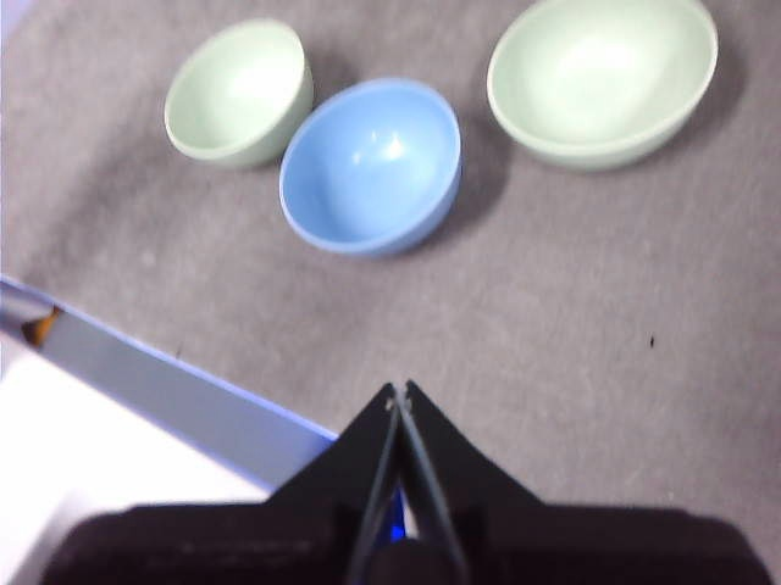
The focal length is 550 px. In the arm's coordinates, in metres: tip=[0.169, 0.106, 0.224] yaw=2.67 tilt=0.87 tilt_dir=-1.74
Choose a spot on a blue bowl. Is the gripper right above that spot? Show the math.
Blue bowl: pixel (370, 177)
Spot straight below the gripper: (516, 490)
Offset right in the picture ~ -0.094 m
Offset up in the picture ~ 0.236 m
Picture right, in the arm's axes = (cos(yaw), sin(yaw)) = (cos(2.67), sin(2.67)) = (-0.891, 0.454)
Picture up, in the arm's axes = (-sin(yaw), cos(yaw)) = (-0.454, -0.891)
Move = offset right * picture right + offset up * picture up = -0.094 * (-0.891, 0.454) + 0.236 * (-0.454, -0.891) = (-0.023, -0.253) m
Target = tip + move = (0.169, 0.106) + (-0.023, -0.253) = (0.146, -0.147) m
Distance to move = sqrt((-0.023)**2 + (-0.253)**2) = 0.254 m
Lined up (within 0.02 m)? 0.254 >= 0.02, so no
